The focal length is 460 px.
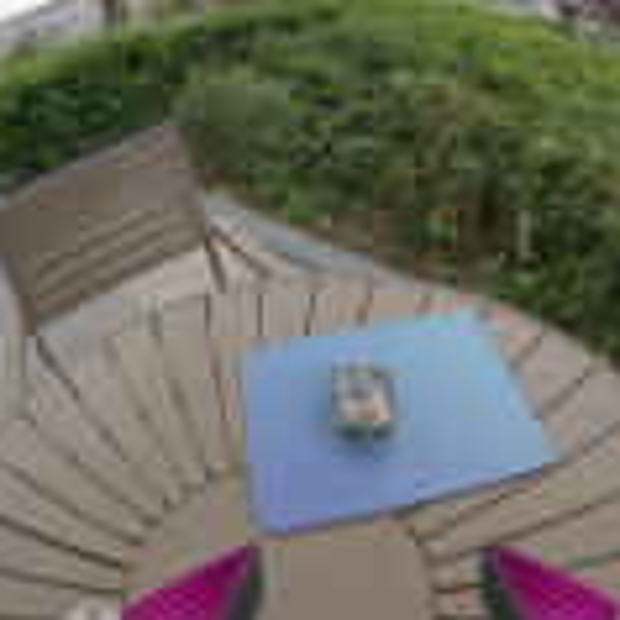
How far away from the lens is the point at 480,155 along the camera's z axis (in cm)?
160.6

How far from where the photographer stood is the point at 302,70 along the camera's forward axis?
2337 millimetres

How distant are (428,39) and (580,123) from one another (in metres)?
1.315

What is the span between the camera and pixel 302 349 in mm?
485

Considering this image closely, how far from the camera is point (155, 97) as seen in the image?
3019mm

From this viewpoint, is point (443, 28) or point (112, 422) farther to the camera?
point (443, 28)

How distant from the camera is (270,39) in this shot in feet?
8.764

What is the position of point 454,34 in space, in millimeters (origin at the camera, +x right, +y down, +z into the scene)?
(795, -1732, 2341)

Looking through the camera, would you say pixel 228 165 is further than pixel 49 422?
Yes

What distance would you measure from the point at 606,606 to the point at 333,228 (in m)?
2.122

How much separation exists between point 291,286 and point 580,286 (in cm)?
118.8

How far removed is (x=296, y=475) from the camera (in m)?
0.368

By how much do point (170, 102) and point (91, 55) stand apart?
2.602 ft

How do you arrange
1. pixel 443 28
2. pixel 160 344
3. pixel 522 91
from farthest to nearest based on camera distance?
pixel 443 28 → pixel 522 91 → pixel 160 344

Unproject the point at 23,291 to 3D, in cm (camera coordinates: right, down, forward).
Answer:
(-63.1, -6.4, 86.1)

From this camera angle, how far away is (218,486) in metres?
0.373

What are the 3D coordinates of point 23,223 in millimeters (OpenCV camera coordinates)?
(-623, -208, 834)

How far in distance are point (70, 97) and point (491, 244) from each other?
2.838 metres

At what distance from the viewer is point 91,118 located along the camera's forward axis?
2.772 m

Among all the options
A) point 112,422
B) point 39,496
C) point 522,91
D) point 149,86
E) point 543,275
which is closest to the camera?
point 39,496

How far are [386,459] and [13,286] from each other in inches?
34.74

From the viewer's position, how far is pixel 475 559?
0.291 m
